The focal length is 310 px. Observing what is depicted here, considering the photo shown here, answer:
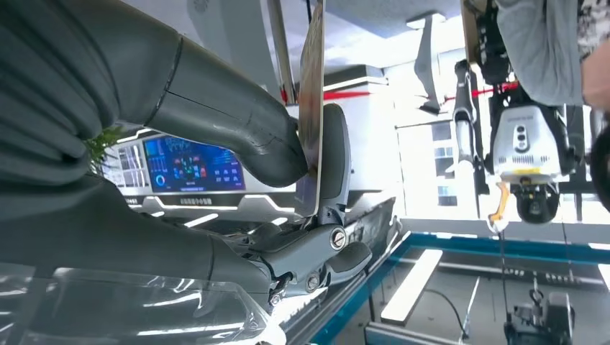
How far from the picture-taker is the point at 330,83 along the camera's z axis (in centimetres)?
542.1

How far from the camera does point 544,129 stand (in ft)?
4.866

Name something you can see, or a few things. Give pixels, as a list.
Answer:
- thin card [311,107]
